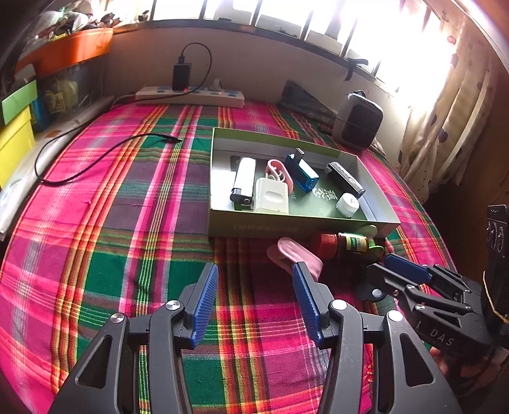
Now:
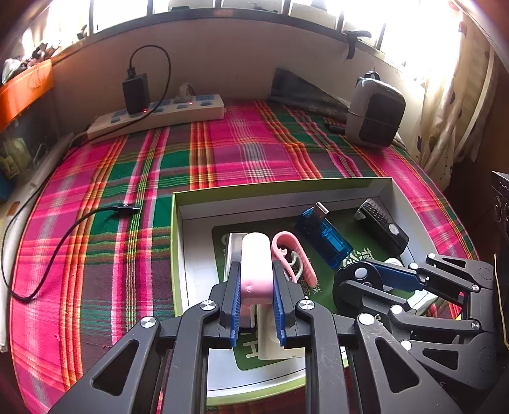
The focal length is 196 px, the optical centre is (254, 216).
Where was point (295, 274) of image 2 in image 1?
[280, 179]
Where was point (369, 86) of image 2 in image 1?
[352, 99]
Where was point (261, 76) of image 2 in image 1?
[275, 84]
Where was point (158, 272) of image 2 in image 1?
[192, 169]
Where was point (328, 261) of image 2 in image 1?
[302, 185]
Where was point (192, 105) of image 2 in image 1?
[222, 94]
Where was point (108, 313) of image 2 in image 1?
[147, 186]
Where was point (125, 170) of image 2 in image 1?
[169, 122]
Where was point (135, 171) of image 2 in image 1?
[177, 123]
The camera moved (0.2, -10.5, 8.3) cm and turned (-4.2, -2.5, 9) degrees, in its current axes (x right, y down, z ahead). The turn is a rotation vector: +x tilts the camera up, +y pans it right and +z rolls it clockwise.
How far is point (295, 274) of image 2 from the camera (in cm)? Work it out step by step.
In image 1: (280, 179)
Lens distortion: small
Without the rotation = (280, 179) rotated by (4.2, 2.5, -9) degrees = (282, 159)
Disparity in y = 159 - 274 = -115 px
Pixels from centre = 159 - 216 = -57 px
Depth = (focal length × move down - pixels from centre × move ahead) / disparity = (196 × (-10.5) - (-57) × 8.3) / (-115) = (-2058 - (-473.1)) / (-115) = -1584.9 / (-115) = 13.8 cm
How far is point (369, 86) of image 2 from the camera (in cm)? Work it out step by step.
In image 1: (352, 99)
Lens distortion: too large to triangulate
Estimated depth ≈ 22.6 cm
